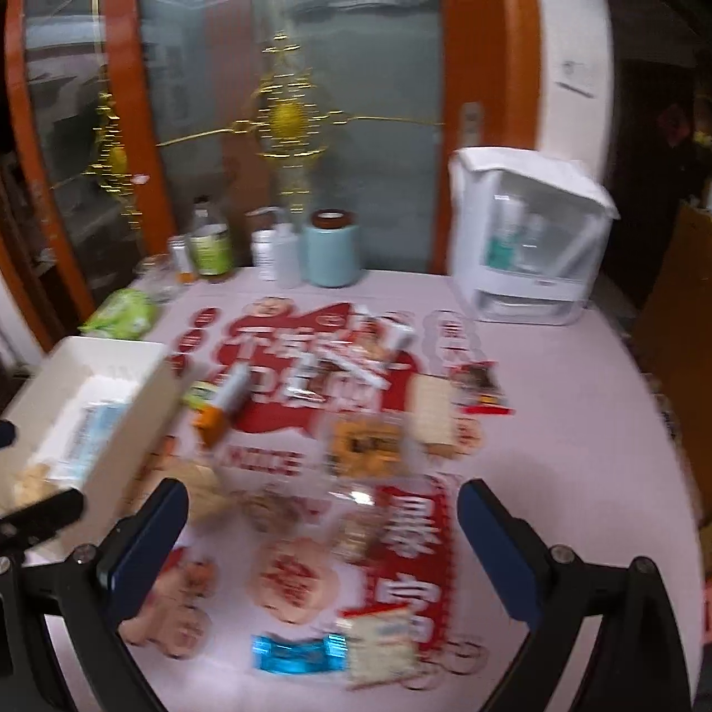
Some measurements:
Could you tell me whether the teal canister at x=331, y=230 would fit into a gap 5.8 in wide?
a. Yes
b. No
a. Yes
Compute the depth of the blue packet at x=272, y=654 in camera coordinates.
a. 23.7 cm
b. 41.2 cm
a. 23.7 cm
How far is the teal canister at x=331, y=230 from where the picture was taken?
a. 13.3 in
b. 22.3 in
b. 22.3 in
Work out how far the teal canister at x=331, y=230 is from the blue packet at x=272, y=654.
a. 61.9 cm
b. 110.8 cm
a. 61.9 cm
